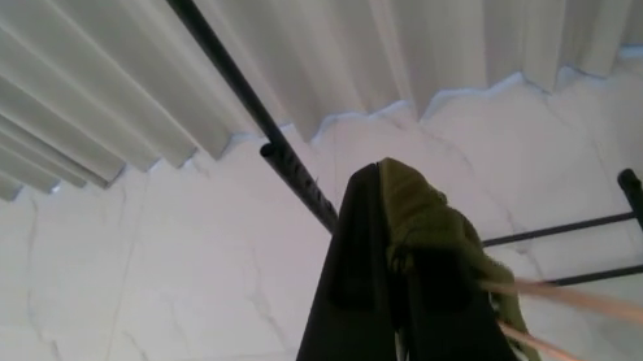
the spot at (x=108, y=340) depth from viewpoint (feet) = 5
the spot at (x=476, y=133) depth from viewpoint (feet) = 4
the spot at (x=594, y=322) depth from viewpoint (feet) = 3
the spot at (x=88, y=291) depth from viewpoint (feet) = 5
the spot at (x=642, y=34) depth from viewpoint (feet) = 4
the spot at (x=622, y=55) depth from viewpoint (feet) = 4
